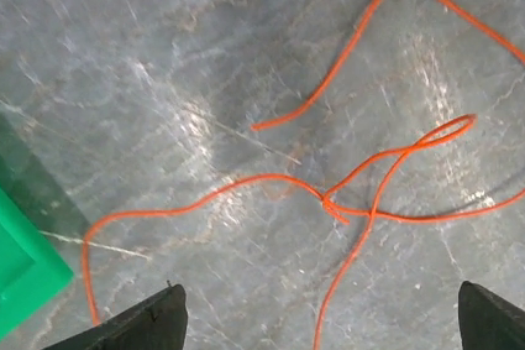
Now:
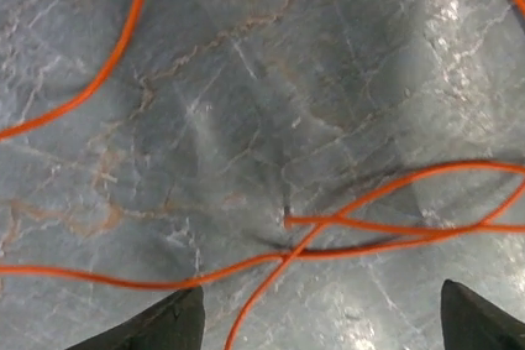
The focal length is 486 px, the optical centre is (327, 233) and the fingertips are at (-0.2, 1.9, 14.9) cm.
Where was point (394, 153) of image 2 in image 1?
[461, 154]
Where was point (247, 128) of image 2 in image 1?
[381, 135]
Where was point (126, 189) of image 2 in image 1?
[305, 169]
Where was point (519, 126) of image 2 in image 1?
out of view
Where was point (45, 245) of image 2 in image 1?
[246, 205]
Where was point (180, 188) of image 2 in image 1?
[336, 170]
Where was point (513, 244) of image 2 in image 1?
out of view
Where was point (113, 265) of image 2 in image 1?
[283, 221]
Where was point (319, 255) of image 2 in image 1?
[411, 220]
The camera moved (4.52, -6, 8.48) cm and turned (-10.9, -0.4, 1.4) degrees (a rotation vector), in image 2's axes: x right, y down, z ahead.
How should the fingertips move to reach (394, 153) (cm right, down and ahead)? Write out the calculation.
Match in image 1: (461, 154)
Lens distortion: small
Without the rotation = (461, 154) rotated by (10.9, 0.4, -1.4) degrees = (468, 51)
Shift in y = 51 - 153 = -102 px
Pixels from centre = 51 - 233 = -182 px
Depth = (focal length * move down - pixels from centre * move ahead) / shift = (486 * (-6) - (-182) * 8.48) / (-102) = (-2916 - (-1543.36)) / (-102) = -1372.64 / (-102) = 13.5 cm
Right of the camera = (x - centre x) * depth / focal length = (394 - 327) * 13.5 / 486 = 1.9 cm
Down from the camera = (y - centre y) * depth / focal length = (153 - 233) * 13.5 / 486 = -2.2 cm
Offset = (right, down, depth) - fingertips = (1.9, -2.2, 13.5) - (-0.2, 1.9, 14.9) = (2.1, -4.1, -1.4) cm
Between the fingers? no
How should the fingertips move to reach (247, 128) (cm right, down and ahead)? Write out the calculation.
Match in image 1: (381, 135)
Lens distortion: small
Without the rotation = (381, 135) rotated by (10.9, 0.4, -1.4) degrees = (384, 32)
Shift in x = 384 - 247 = 137 px
Pixels from centre = 384 - 327 = 57 px
Depth = (focal length * move right - pixels from centre * move ahead) / shift = (486 * 4.52 - 57 * 8.48) / 137 = (2196.72 - 483.36) / 137 = 1713.36 / 137 = 12.5 cm
Right of the camera = (x - centre x) * depth / focal length = (247 - 327) * 12.5 / 486 = -2.1 cm
Down from the camera = (y - centre y) * depth / focal length = (128 - 233) * 12.5 / 486 = -2.7 cm
Offset = (right, down, depth) - fingertips = (-2.1, -2.7, 12.5) - (-0.2, 1.9, 14.9) = (-1.9, -4.6, -2.4) cm
Between the fingers? no
